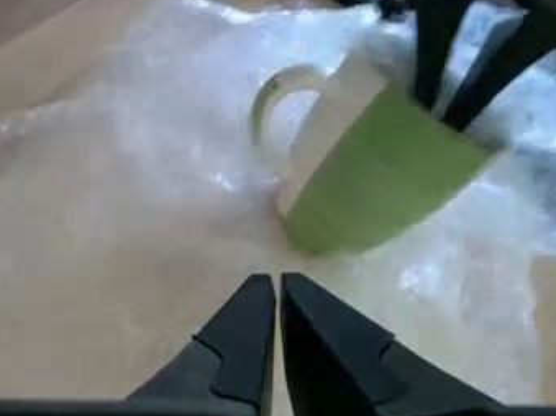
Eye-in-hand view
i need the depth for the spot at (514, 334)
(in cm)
Roughly 37.4 centimeters.
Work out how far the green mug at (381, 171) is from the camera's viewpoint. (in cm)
Roughly 25.3 centimeters.
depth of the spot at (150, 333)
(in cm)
Roughly 21.6 centimeters.
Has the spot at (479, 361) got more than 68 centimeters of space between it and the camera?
No.
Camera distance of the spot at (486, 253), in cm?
Roughly 42.8 centimeters.
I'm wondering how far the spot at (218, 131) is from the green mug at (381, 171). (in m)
Roughly 0.125 meters.
